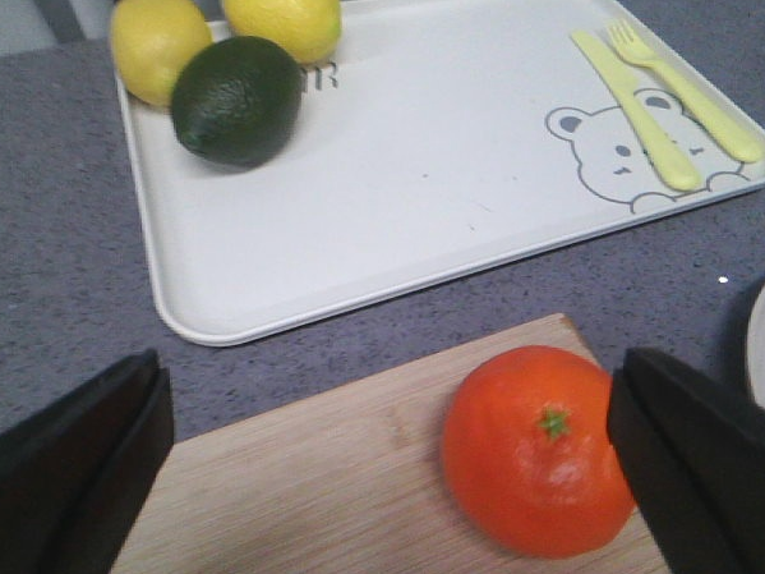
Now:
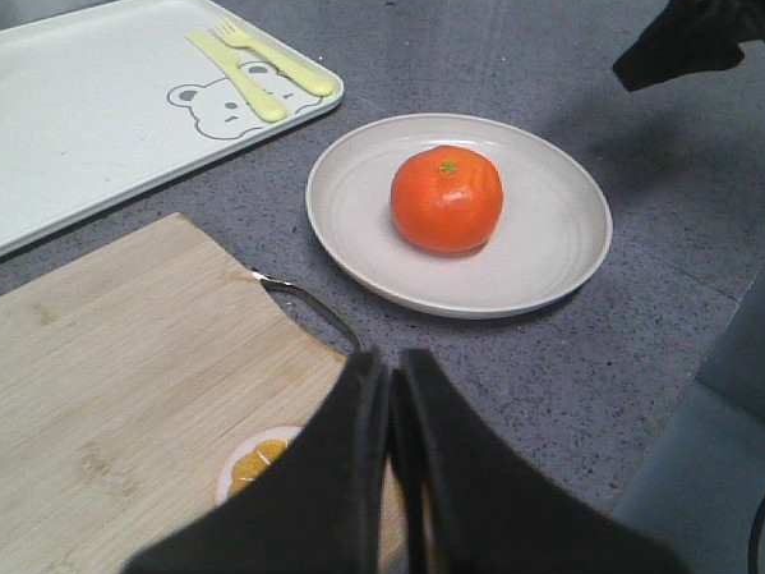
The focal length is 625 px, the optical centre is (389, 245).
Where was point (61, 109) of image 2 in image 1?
[427, 113]
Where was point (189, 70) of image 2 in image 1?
[573, 87]
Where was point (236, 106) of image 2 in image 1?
[630, 154]
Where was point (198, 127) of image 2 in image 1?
[581, 174]
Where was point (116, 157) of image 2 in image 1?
[483, 198]
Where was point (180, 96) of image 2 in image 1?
[561, 123]
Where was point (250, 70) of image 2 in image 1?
[648, 102]
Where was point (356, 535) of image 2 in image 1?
on the gripper
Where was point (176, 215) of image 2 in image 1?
[560, 317]
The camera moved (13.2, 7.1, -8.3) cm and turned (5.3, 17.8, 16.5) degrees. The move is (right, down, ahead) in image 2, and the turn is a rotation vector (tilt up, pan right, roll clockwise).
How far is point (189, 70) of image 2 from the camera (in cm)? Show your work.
Same point in image 1: (573, 87)
Lens distortion: small
Without the rotation = (573, 87) rotated by (-5.3, -17.8, -16.5) degrees = (333, 135)
Shift in x = 333 − 189 = 144 px
Pixels from centre = 333 − 389 = -56 px
Depth = (focal length × move right − pixels from centre × move ahead) ÷ shift = (625 × 13.2 − (-56) × (-8.3)) ÷ 144 = (8250 − 464.8) ÷ 144 = 7785.2 ÷ 144 = 54.1 cm
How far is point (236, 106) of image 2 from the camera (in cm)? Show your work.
Same point in image 1: (630, 154)
Lens distortion: small
Without the rotation = (630, 154) rotated by (-5.3, -17.8, -16.5) degrees = (401, 183)
Shift in x = 401 − 236 = 165 px
Pixels from centre = 401 − 389 = 12 px
Depth = (focal length × move right − pixels from centre × move ahead) ÷ shift = (625 × 13.2 − 12 × (-8.3)) ÷ 165 = (8250 − (-99.6)) ÷ 165 = 8349.6 ÷ 165 = 50.6 cm
